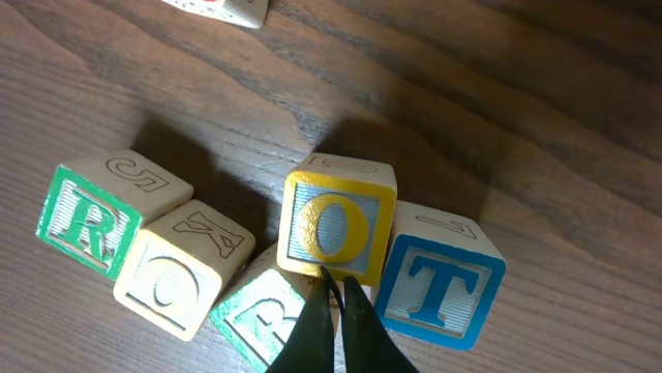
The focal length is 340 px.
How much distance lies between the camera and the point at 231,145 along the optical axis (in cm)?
12.1

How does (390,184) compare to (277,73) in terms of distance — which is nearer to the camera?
(390,184)

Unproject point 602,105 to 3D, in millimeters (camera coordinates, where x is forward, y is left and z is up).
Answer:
(101, -84, 24)

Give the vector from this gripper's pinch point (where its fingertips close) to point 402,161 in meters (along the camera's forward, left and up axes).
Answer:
(0.019, -0.026, 0.043)

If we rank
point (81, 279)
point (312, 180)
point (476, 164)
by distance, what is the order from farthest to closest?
point (81, 279)
point (476, 164)
point (312, 180)

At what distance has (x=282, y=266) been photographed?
9.6 centimetres

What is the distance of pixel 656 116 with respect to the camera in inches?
3.95

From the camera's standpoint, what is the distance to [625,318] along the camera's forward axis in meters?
0.116

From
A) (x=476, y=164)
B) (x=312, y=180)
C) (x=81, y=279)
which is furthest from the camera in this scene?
(x=81, y=279)

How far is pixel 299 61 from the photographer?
111 mm

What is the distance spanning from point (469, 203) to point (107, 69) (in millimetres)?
137

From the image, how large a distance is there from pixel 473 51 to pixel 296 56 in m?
0.056

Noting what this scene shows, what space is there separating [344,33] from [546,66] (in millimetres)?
63

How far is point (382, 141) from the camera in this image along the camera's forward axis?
0.372ft

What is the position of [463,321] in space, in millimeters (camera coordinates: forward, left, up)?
(92, -38, -38)

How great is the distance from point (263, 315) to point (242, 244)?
0.028 meters

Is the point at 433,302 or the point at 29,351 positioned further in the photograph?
the point at 29,351

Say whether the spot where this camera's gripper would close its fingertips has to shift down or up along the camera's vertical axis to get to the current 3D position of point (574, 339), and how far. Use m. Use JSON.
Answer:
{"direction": "down", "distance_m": 0.021}

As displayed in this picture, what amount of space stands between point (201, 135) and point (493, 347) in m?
0.135

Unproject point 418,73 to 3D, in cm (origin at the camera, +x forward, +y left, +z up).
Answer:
(10.7, -2.9, 3.6)

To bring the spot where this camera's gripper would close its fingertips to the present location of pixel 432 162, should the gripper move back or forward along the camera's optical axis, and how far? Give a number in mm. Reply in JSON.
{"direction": "forward", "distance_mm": 18}

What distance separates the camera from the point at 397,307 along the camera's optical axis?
9.4cm

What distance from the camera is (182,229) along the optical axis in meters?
0.108

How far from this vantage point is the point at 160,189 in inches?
4.47

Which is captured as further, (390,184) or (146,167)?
(146,167)

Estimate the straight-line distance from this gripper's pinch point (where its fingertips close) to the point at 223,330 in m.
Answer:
0.036
